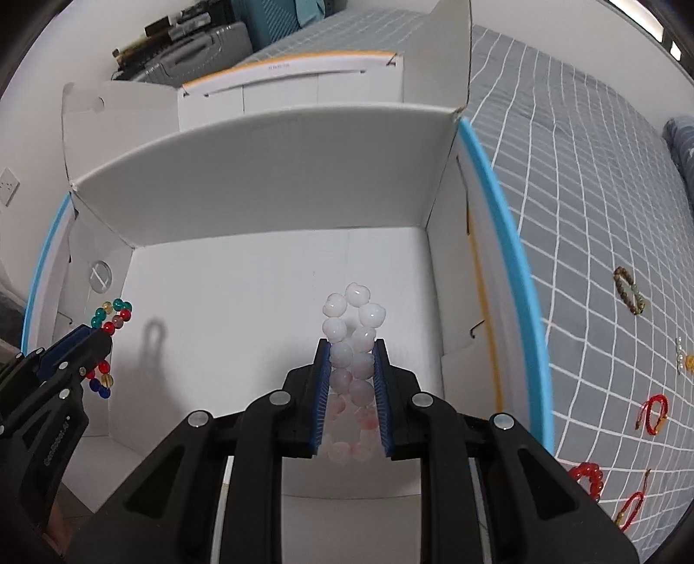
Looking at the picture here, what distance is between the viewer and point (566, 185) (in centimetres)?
27.0

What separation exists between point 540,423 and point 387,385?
2.27 inches

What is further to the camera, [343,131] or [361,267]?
[361,267]

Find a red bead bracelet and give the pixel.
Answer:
[588,472]

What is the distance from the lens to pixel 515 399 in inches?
3.22

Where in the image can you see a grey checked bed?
(586,195)

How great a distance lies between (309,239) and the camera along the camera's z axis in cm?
22.6

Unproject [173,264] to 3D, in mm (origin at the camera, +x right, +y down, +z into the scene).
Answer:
(-180, -18, 221)

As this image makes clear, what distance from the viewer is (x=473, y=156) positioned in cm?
11.5

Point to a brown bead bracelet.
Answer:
(629, 290)

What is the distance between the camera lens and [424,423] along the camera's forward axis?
67mm

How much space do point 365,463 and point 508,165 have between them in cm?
35.7

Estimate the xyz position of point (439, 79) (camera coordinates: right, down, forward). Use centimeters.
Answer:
(6.4, -15.3, 15.1)

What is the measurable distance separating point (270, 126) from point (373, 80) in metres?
0.25

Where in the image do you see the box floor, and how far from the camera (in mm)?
(243, 278), 214 mm

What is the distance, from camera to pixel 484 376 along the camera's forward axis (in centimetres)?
11.2

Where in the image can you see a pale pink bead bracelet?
(351, 347)

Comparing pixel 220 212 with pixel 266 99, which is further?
pixel 266 99

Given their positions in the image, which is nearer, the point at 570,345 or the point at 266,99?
the point at 570,345

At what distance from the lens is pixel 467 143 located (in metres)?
0.12

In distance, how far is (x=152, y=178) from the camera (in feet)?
0.50

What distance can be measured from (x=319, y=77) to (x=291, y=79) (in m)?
0.04
